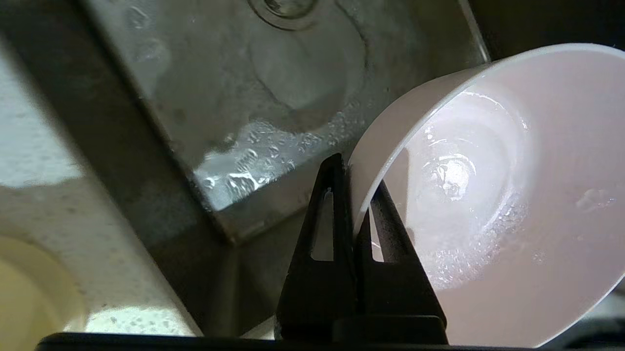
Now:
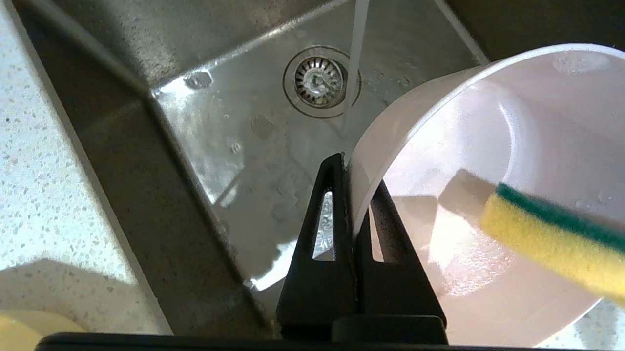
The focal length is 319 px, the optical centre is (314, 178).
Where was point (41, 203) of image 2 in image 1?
out of view
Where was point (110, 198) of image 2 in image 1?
[52, 105]
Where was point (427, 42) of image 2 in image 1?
out of view
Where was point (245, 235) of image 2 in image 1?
[202, 154]
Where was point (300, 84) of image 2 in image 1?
out of view
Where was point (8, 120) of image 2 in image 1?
out of view
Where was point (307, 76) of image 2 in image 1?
out of view
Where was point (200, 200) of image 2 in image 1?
[149, 114]
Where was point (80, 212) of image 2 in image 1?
[16, 121]
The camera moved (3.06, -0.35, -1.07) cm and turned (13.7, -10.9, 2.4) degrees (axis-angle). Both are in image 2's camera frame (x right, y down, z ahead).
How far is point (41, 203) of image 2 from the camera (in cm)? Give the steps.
Same point in image 1: out of view, so can't triangulate
Estimated depth ≈ 21.6 cm
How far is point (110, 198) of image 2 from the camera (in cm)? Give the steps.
Same point in image 1: (52, 105)
Lens distortion: small
Without the rotation = (52, 105) rotated by (-13.7, 10.9, -2.4) degrees = (144, 195)
Parallax in x = 144 - 110 = 34 px
Pixels from centre = 144 - 314 = -170 px
Depth = (focal length · move right - pixels from centre · move ahead) / parallax = (319 · 3.06 - (-170) · (-1.07)) / 34 = (976.14 - 181.9) / 34 = 794.24 / 34 = 23.4 cm
